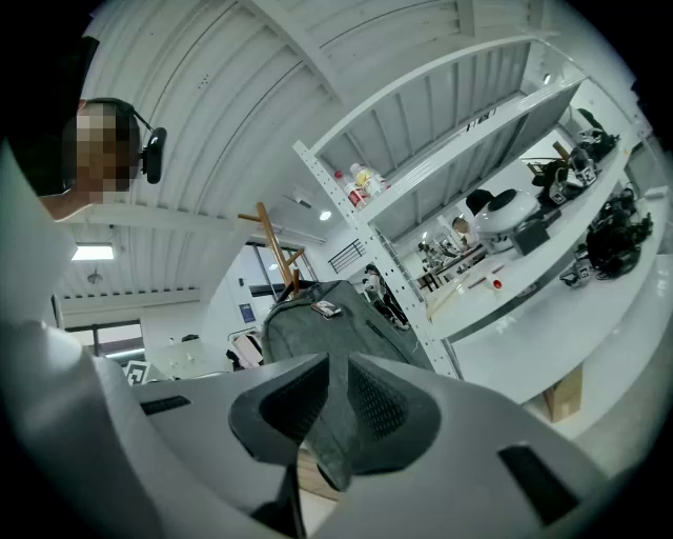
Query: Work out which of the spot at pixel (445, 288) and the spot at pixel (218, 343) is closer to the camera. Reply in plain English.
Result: The spot at pixel (445, 288) and the spot at pixel (218, 343) differ in depth, and the closer of them is the spot at pixel (445, 288).
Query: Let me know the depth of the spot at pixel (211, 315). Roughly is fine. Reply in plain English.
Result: The image puts the spot at pixel (211, 315) at a depth of 2.9 metres.
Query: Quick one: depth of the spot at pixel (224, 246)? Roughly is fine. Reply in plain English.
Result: The spot at pixel (224, 246) lies at roughly 2.3 metres from the camera.
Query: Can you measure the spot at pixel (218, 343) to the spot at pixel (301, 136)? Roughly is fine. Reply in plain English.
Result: Taking depth into account, the spot at pixel (218, 343) and the spot at pixel (301, 136) are 3.8 metres apart.
